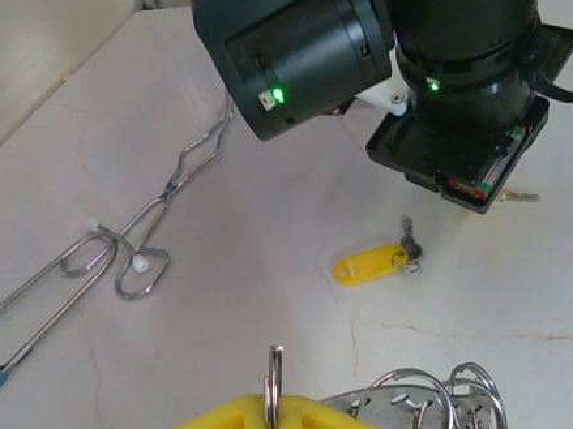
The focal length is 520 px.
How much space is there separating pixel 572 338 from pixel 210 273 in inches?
8.91

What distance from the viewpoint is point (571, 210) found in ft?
1.065

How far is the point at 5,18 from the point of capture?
2.056 ft

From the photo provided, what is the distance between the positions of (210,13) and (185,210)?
0.260 m

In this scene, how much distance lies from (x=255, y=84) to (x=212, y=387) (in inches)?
7.58

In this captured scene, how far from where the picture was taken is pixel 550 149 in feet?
1.196

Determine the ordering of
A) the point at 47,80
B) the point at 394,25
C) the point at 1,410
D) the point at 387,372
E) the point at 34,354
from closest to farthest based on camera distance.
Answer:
1. the point at 394,25
2. the point at 387,372
3. the point at 1,410
4. the point at 34,354
5. the point at 47,80

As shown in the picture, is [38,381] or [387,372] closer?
[387,372]

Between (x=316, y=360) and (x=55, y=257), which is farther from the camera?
(x=55, y=257)

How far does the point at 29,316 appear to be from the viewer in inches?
14.96

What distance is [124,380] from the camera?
1.047ft

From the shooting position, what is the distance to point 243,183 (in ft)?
1.395

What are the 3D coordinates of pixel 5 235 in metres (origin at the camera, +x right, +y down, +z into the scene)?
(-0.260, 0.019, 0.462)

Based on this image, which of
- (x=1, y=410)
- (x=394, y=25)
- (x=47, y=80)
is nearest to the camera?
(x=394, y=25)

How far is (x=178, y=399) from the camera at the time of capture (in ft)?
0.985

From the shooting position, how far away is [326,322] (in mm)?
313

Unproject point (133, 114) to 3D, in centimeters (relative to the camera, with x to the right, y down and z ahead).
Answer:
(-16.6, -10.9, 55.5)

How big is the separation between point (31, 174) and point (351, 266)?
1.213 ft

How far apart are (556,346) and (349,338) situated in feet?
0.358

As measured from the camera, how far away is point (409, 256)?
1.078 ft

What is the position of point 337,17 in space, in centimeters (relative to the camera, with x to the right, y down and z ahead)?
(1.7, -6.8, 17.9)

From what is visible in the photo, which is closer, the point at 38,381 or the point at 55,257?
the point at 38,381

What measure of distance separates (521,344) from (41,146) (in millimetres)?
511
